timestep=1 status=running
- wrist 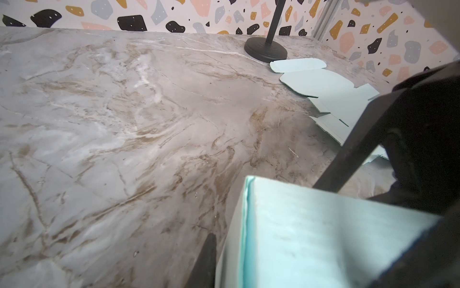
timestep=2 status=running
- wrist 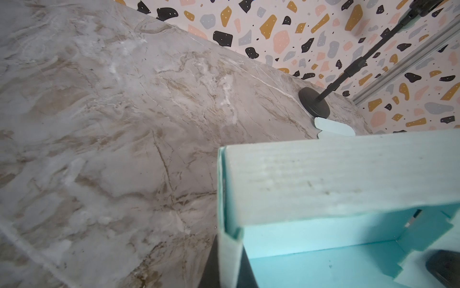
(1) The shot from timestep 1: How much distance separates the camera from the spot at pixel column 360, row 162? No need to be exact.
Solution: approx. 83 mm
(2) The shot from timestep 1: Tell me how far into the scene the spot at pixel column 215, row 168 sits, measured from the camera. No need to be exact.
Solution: approx. 186 mm
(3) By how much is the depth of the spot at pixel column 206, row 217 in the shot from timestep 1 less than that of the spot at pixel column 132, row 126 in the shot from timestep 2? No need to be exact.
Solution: 76 mm
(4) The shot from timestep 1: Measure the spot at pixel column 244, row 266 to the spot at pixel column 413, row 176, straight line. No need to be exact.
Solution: approx. 101 mm
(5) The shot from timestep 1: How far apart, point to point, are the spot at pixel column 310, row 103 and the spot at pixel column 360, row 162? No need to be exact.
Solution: approx. 270 mm
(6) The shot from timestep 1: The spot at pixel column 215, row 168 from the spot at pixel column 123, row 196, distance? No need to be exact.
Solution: approx. 93 mm
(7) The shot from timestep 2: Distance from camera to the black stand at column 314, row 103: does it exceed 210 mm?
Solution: yep
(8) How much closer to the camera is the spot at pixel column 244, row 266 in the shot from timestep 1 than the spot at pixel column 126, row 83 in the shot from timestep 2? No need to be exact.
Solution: 207 mm
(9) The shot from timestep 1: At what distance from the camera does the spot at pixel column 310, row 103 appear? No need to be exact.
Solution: approx. 318 mm
